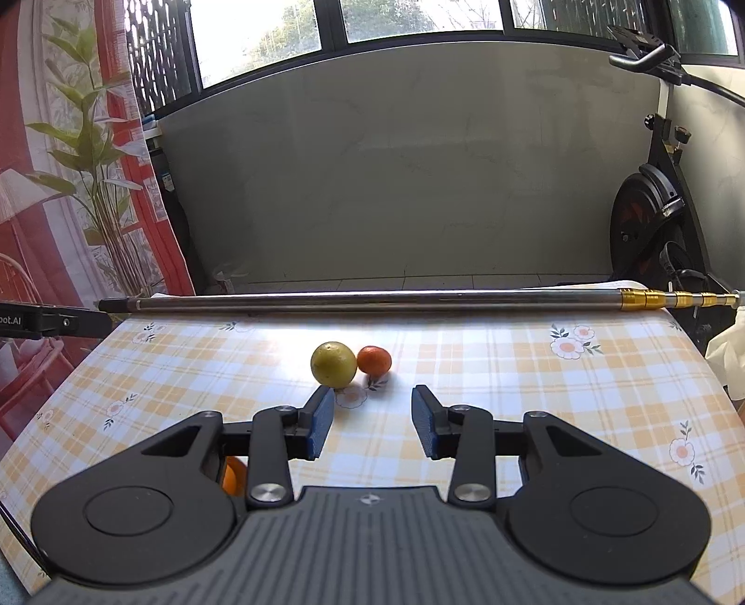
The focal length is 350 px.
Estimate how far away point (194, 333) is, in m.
0.488
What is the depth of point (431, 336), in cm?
40.0
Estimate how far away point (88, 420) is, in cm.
33.7
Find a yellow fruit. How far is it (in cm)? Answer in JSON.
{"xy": [332, 362], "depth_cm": 33.0}
